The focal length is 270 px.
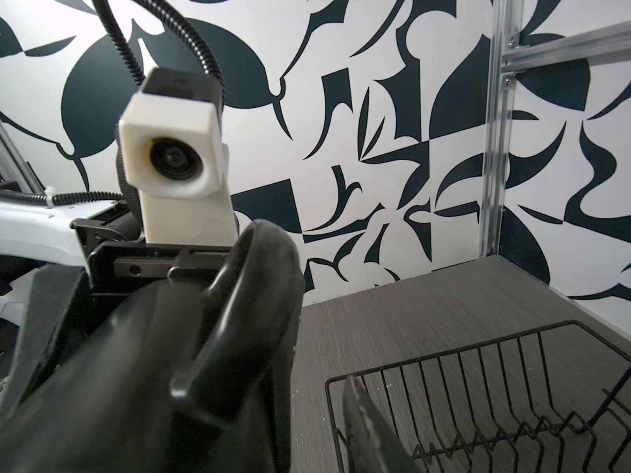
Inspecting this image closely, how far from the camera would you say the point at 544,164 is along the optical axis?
56.9cm

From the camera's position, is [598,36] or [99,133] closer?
[598,36]

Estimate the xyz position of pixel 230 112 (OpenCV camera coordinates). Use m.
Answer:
(-0.181, -0.242, 0.541)

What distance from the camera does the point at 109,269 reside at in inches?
5.23

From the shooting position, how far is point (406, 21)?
541 millimetres

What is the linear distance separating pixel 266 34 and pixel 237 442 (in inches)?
23.83

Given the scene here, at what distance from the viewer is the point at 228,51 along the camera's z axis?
0.501 metres

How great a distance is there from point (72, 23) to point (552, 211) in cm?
96.5

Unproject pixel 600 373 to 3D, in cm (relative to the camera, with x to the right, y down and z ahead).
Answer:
(40.8, 18.6, 42.3)

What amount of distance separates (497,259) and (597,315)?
187mm

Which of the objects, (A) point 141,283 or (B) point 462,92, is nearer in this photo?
(A) point 141,283

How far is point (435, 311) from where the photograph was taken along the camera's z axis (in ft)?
1.883

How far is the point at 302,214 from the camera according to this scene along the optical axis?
65.4 centimetres

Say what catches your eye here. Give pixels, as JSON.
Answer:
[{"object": "mug", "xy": [135, 369]}]

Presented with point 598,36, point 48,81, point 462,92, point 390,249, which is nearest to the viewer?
point 598,36

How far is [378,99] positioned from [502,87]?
0.254 m

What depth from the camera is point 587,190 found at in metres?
0.507

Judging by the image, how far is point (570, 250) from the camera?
21.92 inches
